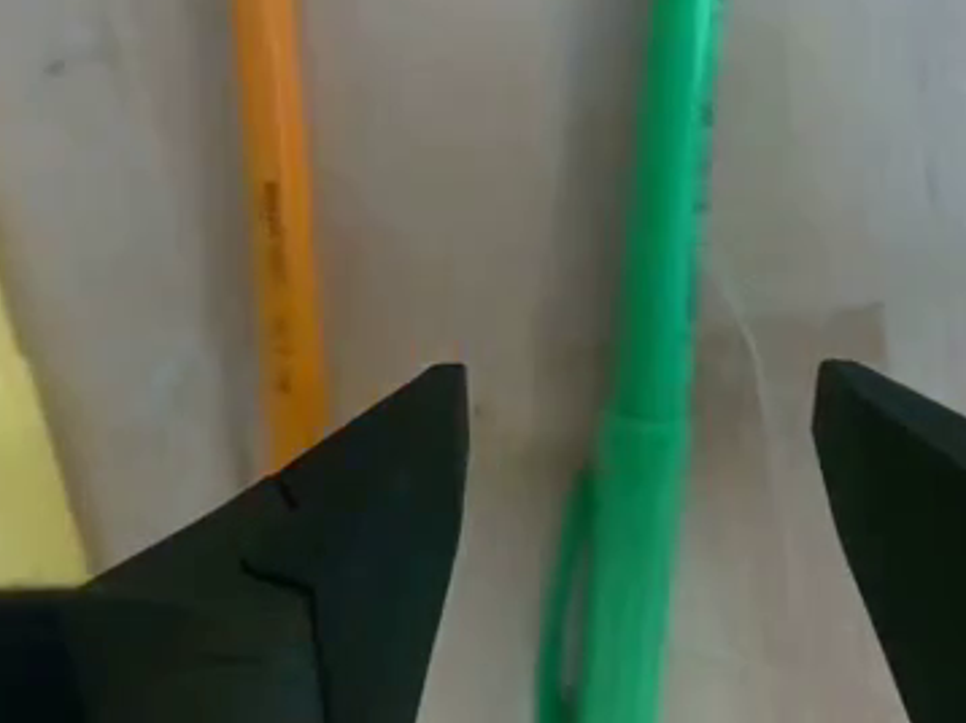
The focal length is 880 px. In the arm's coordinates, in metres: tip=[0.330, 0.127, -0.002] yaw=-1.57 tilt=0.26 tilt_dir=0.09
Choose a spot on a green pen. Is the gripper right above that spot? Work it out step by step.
Green pen: at (627, 503)
Going straight down, the gripper lands at: (665, 407)
Offset right in the image ~ -0.005 m
Offset up in the image ~ -0.012 m
Image right, in the arm's axes = (cos(yaw), sin(yaw)) = (cos(-1.57), sin(-1.57)) = (0.001, -1.000)
Image up, in the arm's axes = (-sin(yaw), cos(yaw)) = (1.000, 0.001)
Move = offset right * image right + offset up * image up = -0.005 * (0.001, -1.000) + (-0.012) * (1.000, 0.001) = (-0.012, 0.005) m
New position = tip + move = (0.330, 0.127) + (-0.012, 0.005) = (0.318, 0.132) m
Length of the move = sqrt((-0.012)**2 + 0.005**2) = 0.013 m
Lined up (within 0.02 m)? 0.013 < 0.02, so yes
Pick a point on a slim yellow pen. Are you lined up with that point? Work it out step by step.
Slim yellow pen: at (4, 524)
Going straight down, the gripper lands at: (665, 407)
Offset right in the image ~ -0.083 m
Offset up in the image ~ -0.015 m
Image right, in the arm's axes = (cos(yaw), sin(yaw)) = (cos(-1.57), sin(-1.57)) = (0.001, -1.000)
Image up, in the arm's axes = (-sin(yaw), cos(yaw)) = (1.000, 0.001)
Move = offset right * image right + offset up * image up = -0.083 * (0.001, -1.000) + (-0.015) * (1.000, 0.001) = (-0.015, 0.083) m
New position = tip + move = (0.330, 0.127) + (-0.015, 0.083) = (0.315, 0.210) m
Length of the move = sqrt((-0.015)**2 + 0.083**2) = 0.084 m
Lined up (within 0.02 m)? 0.084 >= 0.02, so no
